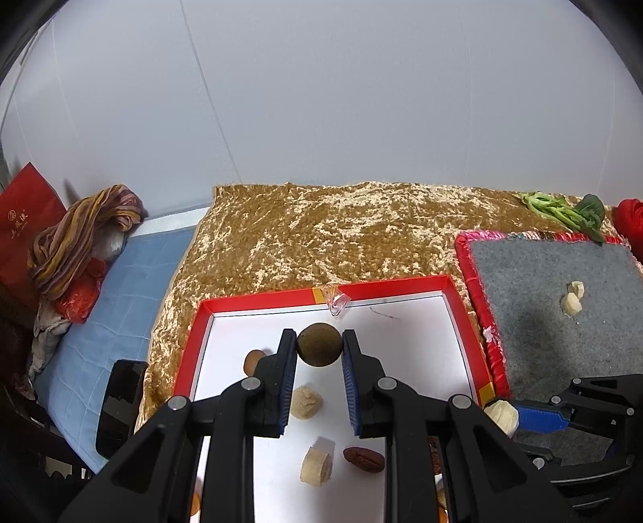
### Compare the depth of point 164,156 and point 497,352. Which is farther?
point 164,156

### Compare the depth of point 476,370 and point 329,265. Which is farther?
point 329,265

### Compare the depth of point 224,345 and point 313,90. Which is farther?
point 313,90

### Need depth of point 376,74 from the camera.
24.4 cm

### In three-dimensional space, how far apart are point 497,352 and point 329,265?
19.6 cm

